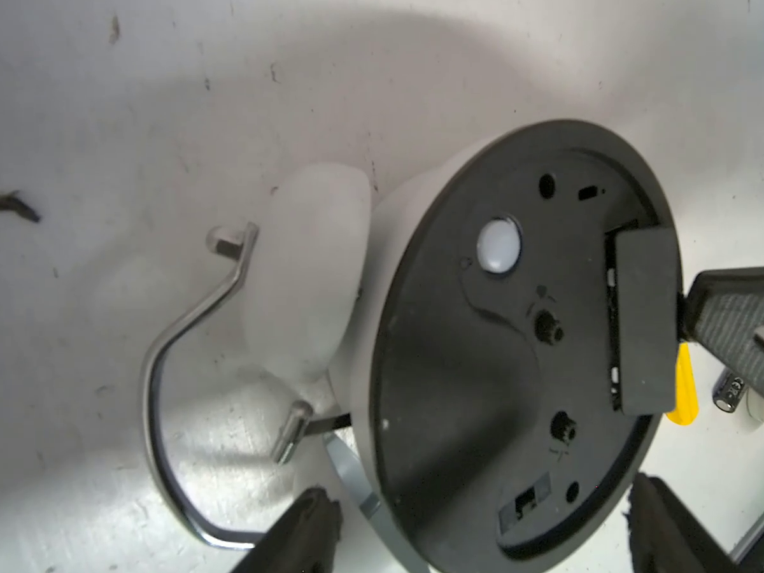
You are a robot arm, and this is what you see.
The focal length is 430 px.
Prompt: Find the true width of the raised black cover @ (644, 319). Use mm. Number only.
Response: 18

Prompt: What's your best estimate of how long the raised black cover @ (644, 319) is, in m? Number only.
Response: 0.054

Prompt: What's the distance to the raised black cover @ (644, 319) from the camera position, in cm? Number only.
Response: 12.9

